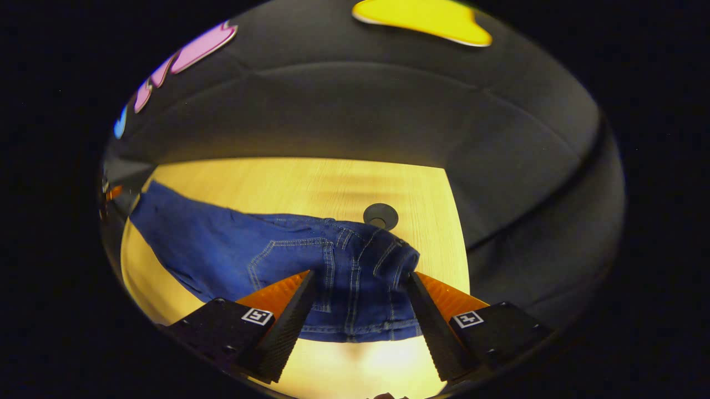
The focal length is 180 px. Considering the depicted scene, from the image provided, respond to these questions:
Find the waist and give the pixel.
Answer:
(360, 288)

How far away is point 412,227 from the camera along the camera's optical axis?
344mm

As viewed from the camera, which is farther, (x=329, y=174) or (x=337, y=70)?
(x=329, y=174)

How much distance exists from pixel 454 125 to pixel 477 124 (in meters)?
0.045

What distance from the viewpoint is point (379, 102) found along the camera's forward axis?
20.8 centimetres

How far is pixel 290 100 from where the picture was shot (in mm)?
204

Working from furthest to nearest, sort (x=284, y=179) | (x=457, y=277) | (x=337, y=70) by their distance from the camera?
(x=284, y=179)
(x=457, y=277)
(x=337, y=70)

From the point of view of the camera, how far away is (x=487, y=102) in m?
0.168

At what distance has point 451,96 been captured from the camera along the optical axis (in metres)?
0.179

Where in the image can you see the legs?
(199, 244)

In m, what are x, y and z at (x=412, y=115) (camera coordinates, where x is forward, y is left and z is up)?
(0.226, -0.085, 0.150)

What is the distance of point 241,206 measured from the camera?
0.339 m

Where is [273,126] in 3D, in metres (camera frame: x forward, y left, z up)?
(0.260, 0.145, 0.154)

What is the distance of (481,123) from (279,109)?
326mm

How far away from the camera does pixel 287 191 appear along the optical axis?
0.369 m

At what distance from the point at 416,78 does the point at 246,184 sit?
0.429 m

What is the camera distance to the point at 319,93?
194mm

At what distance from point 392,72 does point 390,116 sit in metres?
0.084
